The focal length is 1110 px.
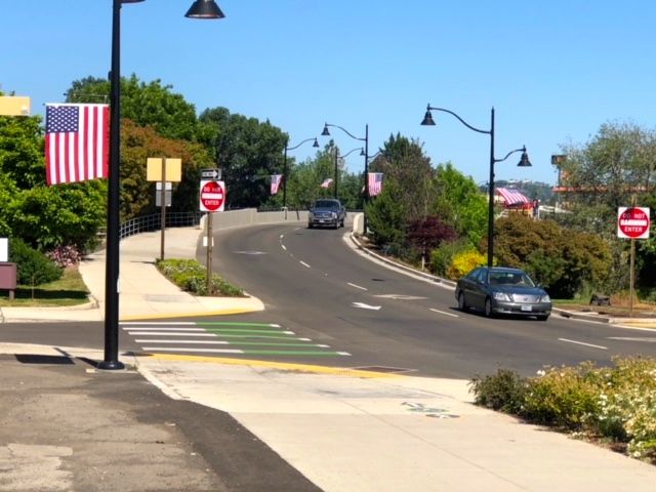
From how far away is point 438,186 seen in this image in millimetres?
61594

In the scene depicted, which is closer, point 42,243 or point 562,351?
point 562,351

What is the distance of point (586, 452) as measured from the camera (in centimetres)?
1045

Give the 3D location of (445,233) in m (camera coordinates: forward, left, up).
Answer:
(54.59, -5.77, 0.63)

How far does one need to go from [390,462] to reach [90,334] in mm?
14598

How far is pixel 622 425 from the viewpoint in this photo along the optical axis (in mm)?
10766

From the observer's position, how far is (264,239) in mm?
65875

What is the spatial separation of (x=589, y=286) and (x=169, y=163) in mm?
19337

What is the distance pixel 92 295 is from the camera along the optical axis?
3225 centimetres

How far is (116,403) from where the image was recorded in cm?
1261

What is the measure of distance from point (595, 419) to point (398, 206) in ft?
155

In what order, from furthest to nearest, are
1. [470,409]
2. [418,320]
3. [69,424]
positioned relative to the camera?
1. [418,320]
2. [470,409]
3. [69,424]

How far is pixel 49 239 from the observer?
32.7 meters

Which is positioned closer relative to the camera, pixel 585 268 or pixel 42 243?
pixel 42 243

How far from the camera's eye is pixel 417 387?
54.5 ft

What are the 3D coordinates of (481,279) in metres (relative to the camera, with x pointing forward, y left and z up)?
(33.19, -4.58, -0.99)

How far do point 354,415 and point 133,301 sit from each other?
19.8 meters

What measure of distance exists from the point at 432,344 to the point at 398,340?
923mm

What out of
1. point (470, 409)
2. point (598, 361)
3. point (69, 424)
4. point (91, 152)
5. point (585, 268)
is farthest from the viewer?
point (585, 268)

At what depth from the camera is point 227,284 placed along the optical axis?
35.9 meters

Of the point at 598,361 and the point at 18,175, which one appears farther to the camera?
the point at 18,175

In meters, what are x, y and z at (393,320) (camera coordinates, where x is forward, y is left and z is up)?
(29.77, -1.74, -1.99)

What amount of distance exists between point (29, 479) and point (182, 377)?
7.98 metres
